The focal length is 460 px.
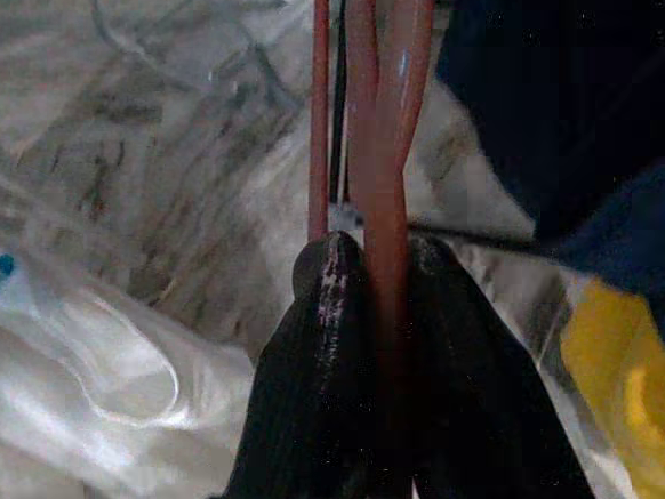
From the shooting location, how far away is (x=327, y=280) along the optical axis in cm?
7.1

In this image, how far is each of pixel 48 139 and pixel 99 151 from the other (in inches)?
5.02

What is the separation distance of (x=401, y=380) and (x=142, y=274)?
853 mm

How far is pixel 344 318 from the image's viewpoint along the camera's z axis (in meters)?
0.066

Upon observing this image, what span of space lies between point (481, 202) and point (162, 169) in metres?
0.650

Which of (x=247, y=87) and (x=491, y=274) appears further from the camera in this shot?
(x=247, y=87)

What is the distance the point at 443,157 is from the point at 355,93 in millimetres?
909

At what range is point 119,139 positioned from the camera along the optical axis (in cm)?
101.2

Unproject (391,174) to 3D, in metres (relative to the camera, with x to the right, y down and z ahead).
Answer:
(0.010, -0.013, 0.081)

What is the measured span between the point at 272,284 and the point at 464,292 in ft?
2.528

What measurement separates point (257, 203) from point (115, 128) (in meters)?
0.394

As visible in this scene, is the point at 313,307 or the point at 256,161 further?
the point at 256,161

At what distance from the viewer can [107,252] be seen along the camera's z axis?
0.870 m

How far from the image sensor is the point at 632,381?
438 millimetres

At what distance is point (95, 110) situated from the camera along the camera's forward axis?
1.063 metres

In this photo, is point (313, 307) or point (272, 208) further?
point (272, 208)

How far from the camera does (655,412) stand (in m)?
0.418

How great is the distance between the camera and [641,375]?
428 mm

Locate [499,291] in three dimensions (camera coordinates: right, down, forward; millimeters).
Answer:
(288, 73, 795)

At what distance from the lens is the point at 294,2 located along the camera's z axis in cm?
95.9

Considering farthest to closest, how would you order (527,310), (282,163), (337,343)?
(282,163)
(527,310)
(337,343)

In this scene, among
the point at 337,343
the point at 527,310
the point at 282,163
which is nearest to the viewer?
the point at 337,343

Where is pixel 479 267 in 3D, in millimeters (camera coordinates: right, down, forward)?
(261, 33, 821)
